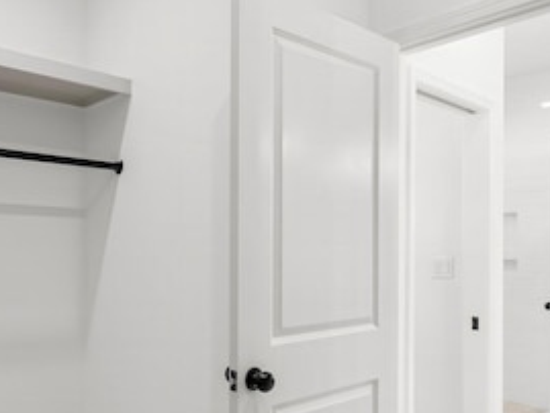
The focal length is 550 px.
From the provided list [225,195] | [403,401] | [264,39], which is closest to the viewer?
[264,39]

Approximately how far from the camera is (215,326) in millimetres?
1938

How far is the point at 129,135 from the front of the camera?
2383 millimetres

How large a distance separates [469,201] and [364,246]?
1.50 metres

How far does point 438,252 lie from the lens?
343cm

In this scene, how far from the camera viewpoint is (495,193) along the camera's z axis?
10.6ft

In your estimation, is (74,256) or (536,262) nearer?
(74,256)

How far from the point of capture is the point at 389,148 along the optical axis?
208 centimetres

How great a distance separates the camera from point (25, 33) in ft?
8.11

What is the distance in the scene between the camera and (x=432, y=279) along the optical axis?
3450 millimetres

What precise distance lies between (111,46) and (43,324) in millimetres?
1350

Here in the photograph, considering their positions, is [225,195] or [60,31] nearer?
[225,195]

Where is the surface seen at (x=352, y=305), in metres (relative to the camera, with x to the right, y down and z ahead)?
(0.25, 0.34, 1.89)

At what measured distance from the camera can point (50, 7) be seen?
2572 millimetres

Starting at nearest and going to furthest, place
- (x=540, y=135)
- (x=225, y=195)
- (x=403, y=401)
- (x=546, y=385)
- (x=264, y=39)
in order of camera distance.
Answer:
(x=264, y=39)
(x=225, y=195)
(x=403, y=401)
(x=546, y=385)
(x=540, y=135)

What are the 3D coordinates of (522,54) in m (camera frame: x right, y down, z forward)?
(2.08, -1.29, 5.31)

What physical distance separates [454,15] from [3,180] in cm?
192

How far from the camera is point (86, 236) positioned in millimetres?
2601

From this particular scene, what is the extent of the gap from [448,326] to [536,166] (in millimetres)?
2626

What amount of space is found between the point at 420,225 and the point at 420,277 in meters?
0.31

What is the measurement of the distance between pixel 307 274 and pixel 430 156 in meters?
2.03

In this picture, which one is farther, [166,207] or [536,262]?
[536,262]

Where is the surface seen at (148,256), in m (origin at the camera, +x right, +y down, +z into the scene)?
(-0.55, 0.21, 2.24)
